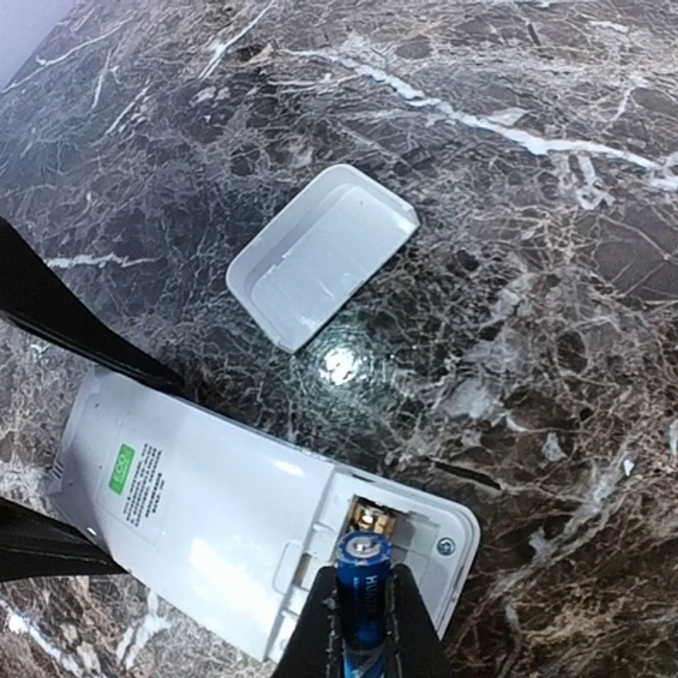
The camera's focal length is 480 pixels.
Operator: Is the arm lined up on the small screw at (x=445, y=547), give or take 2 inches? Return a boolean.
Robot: True
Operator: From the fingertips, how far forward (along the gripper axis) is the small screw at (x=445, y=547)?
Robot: 0.4 inches
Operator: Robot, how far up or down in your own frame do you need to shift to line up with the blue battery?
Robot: 0.6 inches up
